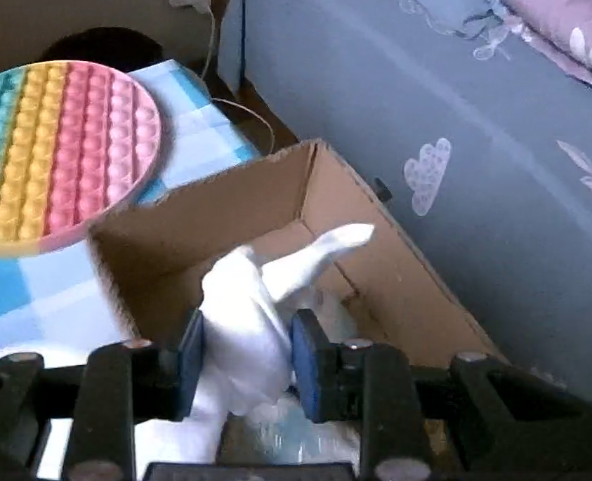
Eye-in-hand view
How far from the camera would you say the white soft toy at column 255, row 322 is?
13.6 centimeters
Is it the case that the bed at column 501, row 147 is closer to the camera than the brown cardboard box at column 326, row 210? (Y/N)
N
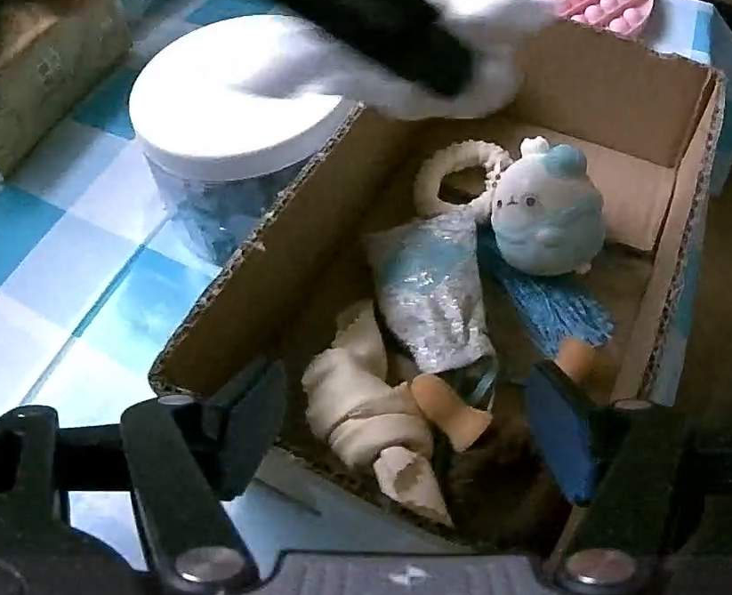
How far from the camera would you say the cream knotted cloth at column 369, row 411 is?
20.7 centimeters
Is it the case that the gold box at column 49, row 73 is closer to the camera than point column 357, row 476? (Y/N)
N
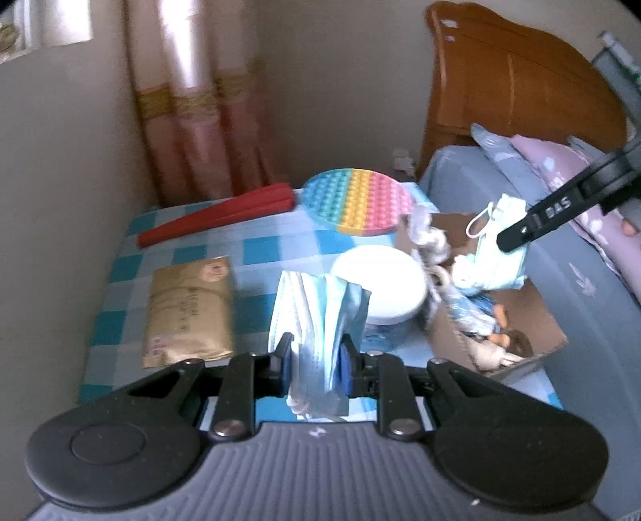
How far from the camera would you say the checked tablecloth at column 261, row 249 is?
41.9 centimeters
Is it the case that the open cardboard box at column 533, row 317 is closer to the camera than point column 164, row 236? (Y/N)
Y
